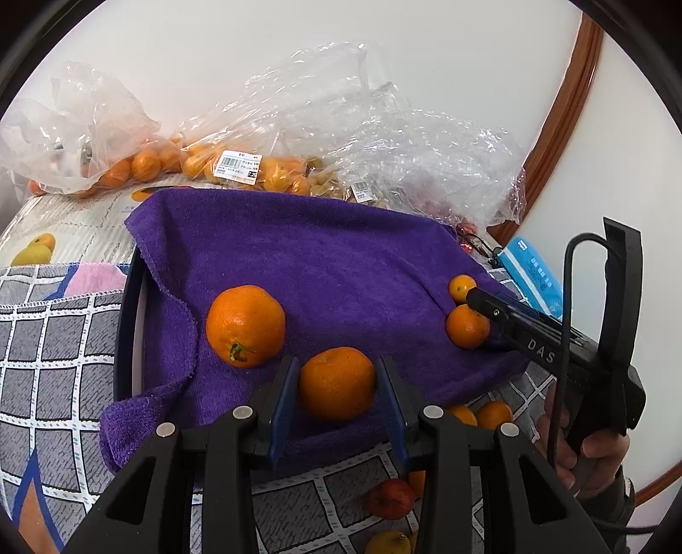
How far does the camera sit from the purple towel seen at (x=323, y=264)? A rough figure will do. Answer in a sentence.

The camera is separated from the purple towel seen at (x=323, y=264) by 23 cm.

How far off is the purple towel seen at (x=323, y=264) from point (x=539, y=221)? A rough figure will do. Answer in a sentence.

The direct distance between point (x=539, y=221) and the purple towel seen at (x=323, y=264) works out to 63 cm.

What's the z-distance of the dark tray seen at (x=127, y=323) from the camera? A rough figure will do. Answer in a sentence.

Relative to the camera, the dark tray seen at (x=127, y=323) sits at a depth of 10 cm.

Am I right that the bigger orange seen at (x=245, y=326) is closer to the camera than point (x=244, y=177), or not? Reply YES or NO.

YES

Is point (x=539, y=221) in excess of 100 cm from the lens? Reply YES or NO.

NO

